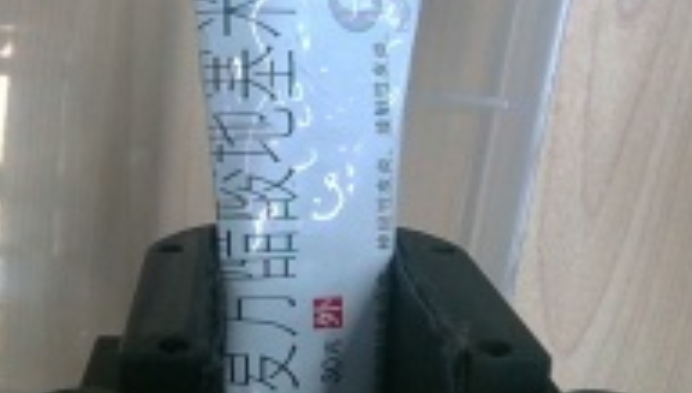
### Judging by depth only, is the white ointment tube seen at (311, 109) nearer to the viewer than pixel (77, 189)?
Yes

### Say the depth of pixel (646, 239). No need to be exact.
9 inches

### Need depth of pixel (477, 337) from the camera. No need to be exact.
3 inches

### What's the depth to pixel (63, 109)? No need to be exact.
8 inches

